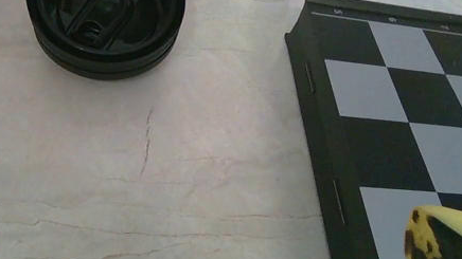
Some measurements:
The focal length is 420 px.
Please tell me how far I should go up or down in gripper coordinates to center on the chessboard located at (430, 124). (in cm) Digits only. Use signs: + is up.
-5.2

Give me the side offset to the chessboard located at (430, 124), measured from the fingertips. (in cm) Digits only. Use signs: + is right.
+12.8

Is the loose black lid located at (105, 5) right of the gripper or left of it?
left

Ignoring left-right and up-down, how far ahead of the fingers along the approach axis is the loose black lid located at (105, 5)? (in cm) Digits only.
18.0

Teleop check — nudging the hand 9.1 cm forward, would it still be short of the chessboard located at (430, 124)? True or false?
True

